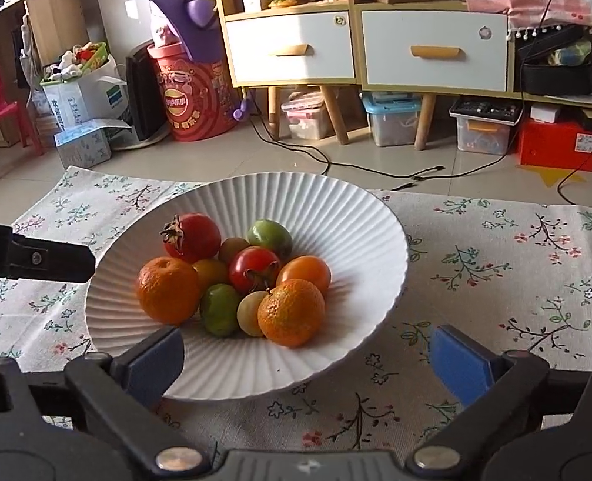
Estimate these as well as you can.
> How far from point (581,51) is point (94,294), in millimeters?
1031mm
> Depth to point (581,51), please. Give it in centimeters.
76.6cm
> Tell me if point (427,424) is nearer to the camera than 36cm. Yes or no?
yes
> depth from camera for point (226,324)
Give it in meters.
0.259m
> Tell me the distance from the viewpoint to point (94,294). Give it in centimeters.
26.6cm
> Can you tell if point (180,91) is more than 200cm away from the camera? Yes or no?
no
